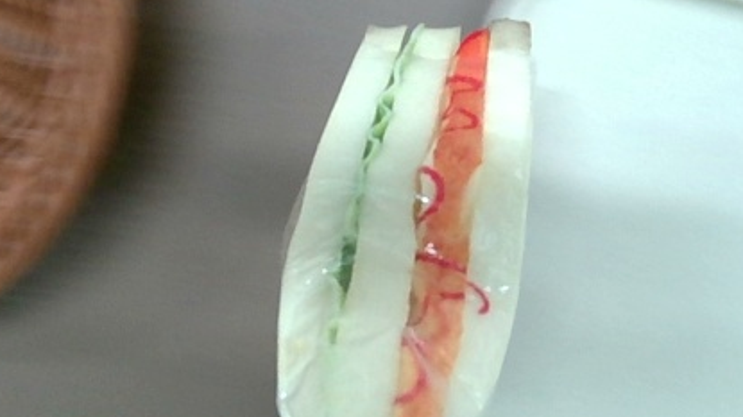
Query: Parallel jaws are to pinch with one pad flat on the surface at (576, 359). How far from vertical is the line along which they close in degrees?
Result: approx. 1°
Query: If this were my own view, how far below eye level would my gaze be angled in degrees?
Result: approx. 75°
